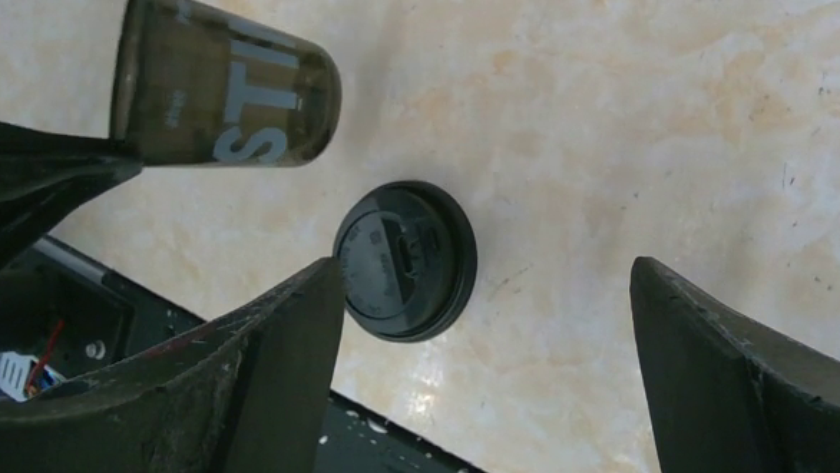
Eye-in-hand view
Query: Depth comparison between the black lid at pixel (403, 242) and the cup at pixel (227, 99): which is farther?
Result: The black lid
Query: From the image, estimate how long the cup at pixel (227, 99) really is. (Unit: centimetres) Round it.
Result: ~10 centimetres
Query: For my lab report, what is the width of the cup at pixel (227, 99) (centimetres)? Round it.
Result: ~7 centimetres
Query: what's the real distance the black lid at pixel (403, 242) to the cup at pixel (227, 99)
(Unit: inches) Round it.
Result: ~5 inches
